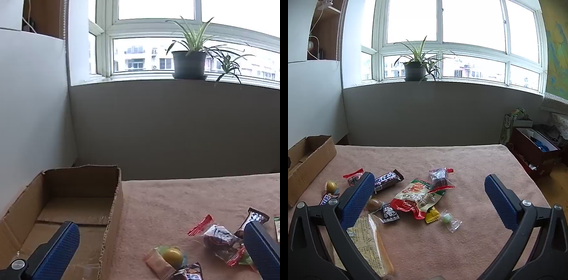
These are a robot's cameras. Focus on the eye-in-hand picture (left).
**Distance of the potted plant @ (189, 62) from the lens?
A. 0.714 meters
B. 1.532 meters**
A.

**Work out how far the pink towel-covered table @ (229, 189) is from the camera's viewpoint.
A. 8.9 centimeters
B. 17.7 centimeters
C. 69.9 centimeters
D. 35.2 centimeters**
D.

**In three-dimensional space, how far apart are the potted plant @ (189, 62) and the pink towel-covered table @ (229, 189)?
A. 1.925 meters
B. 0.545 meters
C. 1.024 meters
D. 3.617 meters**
B.

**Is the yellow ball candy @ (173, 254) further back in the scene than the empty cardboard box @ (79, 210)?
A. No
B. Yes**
A.

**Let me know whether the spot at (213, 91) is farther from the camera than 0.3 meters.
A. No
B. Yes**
B.

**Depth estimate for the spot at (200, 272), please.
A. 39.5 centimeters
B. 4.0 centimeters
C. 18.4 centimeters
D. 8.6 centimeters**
C.

